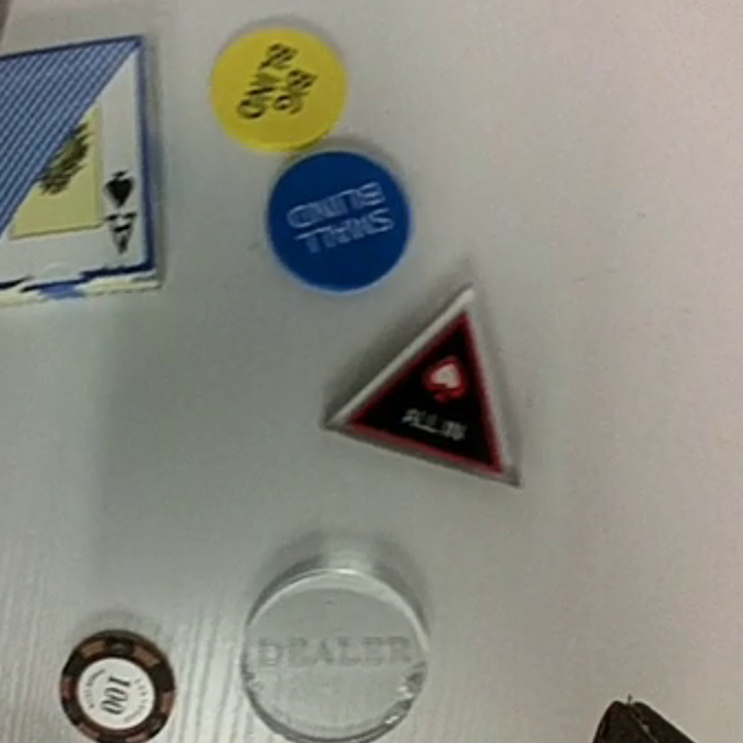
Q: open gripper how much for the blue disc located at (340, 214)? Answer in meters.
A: 0.050
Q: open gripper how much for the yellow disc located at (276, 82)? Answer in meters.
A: 0.048
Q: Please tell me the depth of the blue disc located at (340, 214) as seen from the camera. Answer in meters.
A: 0.256
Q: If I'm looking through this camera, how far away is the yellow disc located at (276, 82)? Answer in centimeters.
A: 26.1
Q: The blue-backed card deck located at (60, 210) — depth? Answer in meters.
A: 0.240
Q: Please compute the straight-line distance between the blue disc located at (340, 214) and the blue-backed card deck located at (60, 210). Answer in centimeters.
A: 9.5
